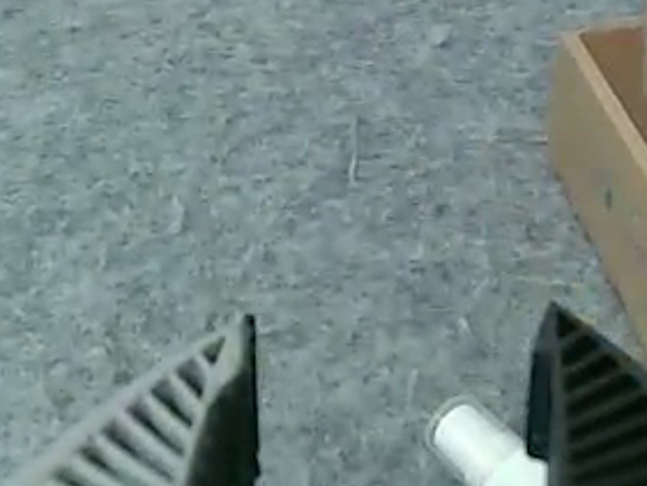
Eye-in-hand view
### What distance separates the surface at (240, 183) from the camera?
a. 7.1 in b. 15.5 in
b

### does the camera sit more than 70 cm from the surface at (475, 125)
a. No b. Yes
a

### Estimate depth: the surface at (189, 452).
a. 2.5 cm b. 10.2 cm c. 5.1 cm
b

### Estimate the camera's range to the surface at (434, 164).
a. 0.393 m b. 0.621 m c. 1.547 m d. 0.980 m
a

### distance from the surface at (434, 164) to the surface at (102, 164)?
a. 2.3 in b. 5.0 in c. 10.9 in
b

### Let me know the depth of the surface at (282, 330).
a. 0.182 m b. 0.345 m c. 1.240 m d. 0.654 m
b

